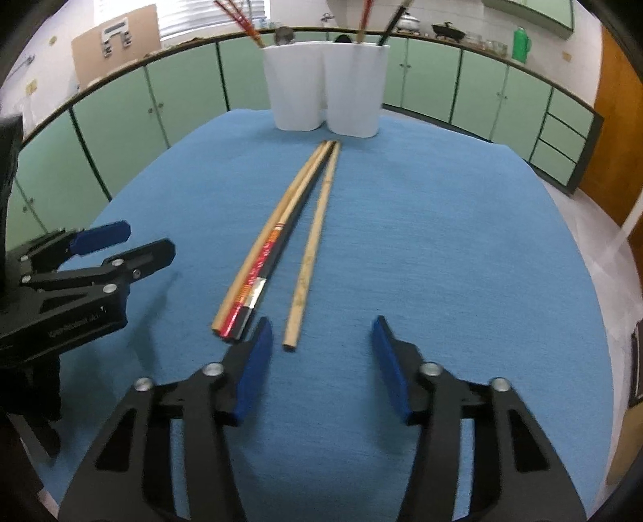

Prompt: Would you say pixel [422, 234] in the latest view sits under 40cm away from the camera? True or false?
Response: True.

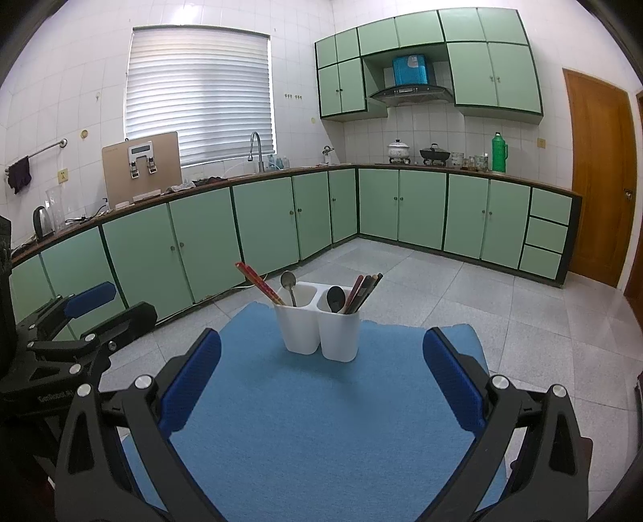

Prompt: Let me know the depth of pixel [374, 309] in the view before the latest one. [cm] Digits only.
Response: 13.4

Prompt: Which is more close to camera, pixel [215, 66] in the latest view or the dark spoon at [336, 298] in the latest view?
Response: dark spoon at [336, 298] in the latest view

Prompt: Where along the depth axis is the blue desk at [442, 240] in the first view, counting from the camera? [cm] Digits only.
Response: 16.5

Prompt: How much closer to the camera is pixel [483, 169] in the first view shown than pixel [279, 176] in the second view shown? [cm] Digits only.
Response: 145.1

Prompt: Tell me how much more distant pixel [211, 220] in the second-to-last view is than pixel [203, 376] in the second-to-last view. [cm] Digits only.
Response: 11.7

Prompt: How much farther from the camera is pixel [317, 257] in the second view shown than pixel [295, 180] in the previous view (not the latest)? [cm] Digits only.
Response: 200.3

